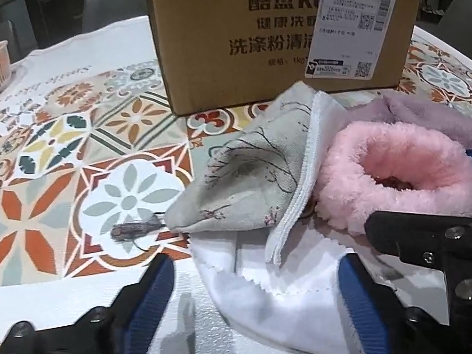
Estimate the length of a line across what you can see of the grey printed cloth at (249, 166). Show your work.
Actual size ≈ 3.6 cm
Endpoints: (224, 145), (290, 200)
Size in the image = √((290 - 224)² + (200 - 145)²) = 86 px
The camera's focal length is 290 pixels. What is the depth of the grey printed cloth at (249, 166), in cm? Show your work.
Distance = focal length · actual size / size in the image = 290 · 3.6 / 86 = 12.1 cm
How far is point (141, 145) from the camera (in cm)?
20.9
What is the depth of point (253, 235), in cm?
15.2
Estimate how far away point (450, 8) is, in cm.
42.6
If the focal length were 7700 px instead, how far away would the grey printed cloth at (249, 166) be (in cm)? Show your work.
Distance = focal length · actual size / size in the image = 7700 · 3.6 / 86 = 322.3 cm
